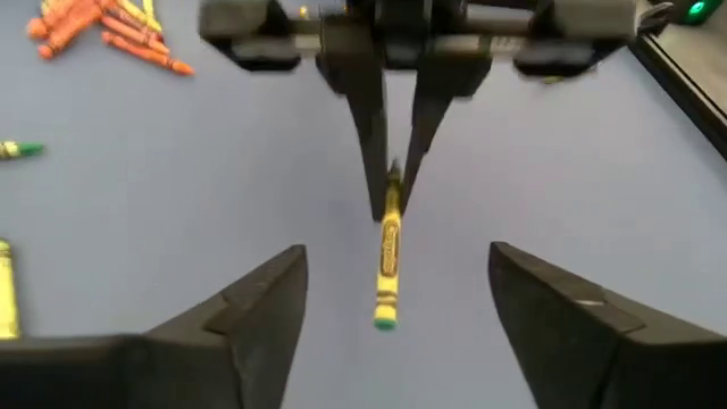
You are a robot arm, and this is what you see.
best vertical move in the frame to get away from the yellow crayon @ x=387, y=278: up
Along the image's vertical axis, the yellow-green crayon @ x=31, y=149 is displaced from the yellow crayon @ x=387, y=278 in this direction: up.
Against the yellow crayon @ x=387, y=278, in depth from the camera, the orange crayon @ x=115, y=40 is farther.
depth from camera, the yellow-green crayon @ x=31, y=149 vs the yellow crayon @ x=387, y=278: farther
